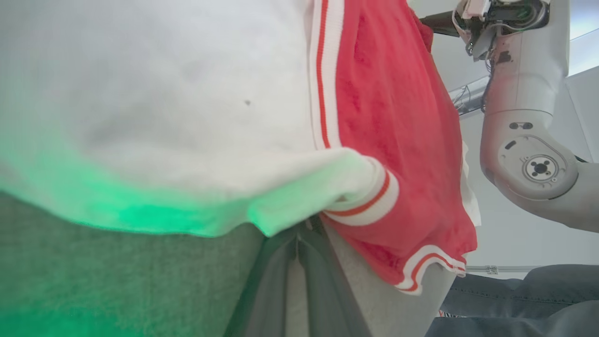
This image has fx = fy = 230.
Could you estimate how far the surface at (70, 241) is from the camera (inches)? 2.0 inches
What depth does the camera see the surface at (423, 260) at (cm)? 15.4 centimetres
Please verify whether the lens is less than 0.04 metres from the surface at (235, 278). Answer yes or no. no
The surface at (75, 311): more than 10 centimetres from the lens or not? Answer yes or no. no
